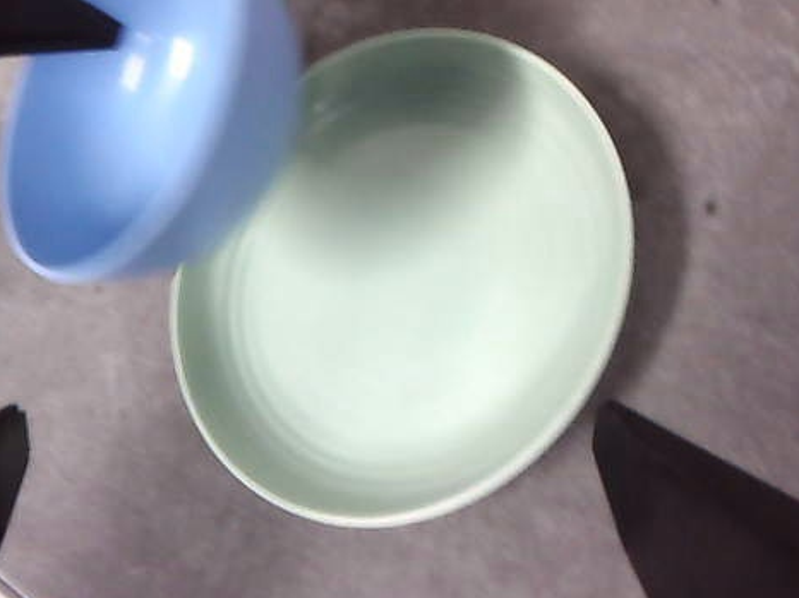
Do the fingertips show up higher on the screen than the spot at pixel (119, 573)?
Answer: yes
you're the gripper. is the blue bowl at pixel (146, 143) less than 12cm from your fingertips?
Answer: no
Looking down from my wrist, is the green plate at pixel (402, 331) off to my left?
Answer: no
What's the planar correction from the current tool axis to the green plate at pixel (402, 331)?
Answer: 3.6cm to the right, 7.3cm down
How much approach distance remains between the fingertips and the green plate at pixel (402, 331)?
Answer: ~17.2cm
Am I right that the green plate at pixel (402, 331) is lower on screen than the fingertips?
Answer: no
